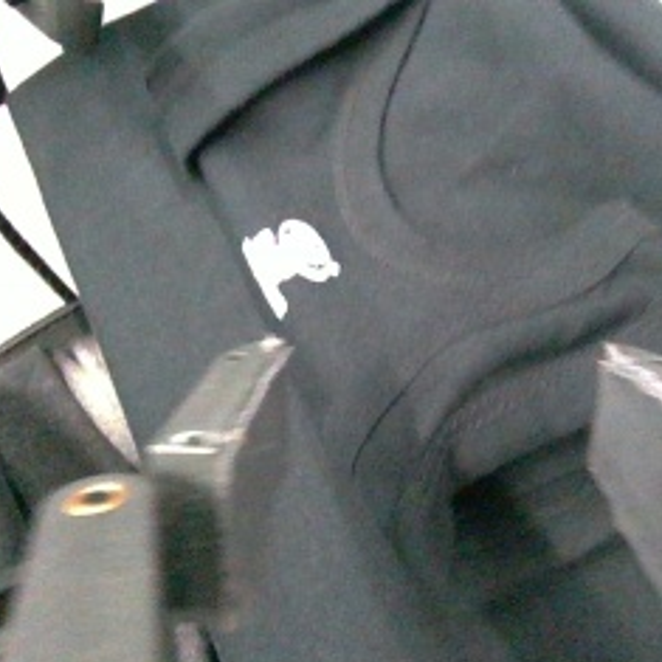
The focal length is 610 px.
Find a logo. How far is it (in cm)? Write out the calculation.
Position in the image: (288, 260)
Edge pixels: (257, 282), (322, 239)
Size in the image = sqrt((322 - 257)^2 + (282 - 239)^2) = 78 px
True size ≈ 2.3 cm
Depth = focal length * true size / size in the image = 610 * 2.3 / 78 = 18.0 cm
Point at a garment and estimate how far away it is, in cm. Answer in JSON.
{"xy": [516, 409], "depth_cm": 12.3}
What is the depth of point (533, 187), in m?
0.169
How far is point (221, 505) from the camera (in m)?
0.070
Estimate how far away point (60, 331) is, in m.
0.382
